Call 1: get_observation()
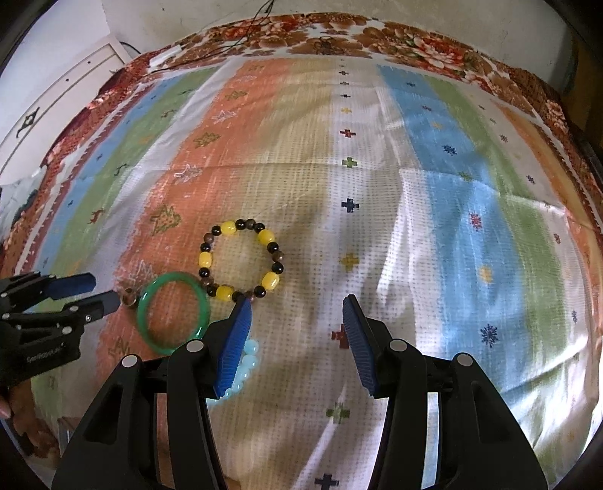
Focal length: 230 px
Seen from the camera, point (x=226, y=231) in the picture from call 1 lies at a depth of 201 mm.
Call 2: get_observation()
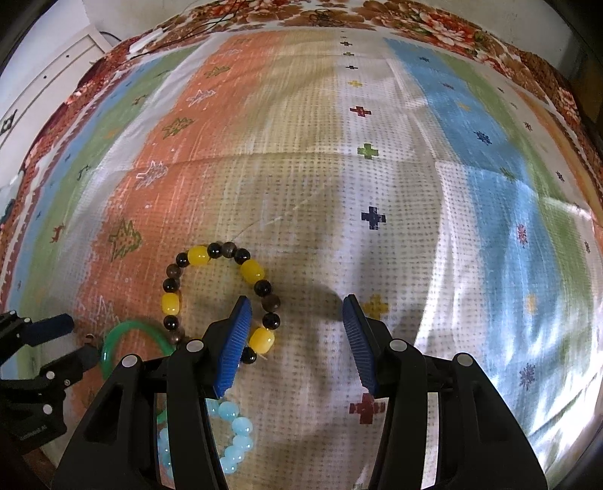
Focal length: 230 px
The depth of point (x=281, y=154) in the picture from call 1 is 246 mm.
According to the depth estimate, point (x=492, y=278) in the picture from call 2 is 118 mm from the camera.
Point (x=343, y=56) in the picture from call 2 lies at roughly 244 mm from the camera.
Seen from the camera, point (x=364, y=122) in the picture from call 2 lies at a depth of 177 mm.
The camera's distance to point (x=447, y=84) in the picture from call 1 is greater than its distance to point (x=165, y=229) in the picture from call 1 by 161 mm.
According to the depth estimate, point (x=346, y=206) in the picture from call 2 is 144 mm from the camera.
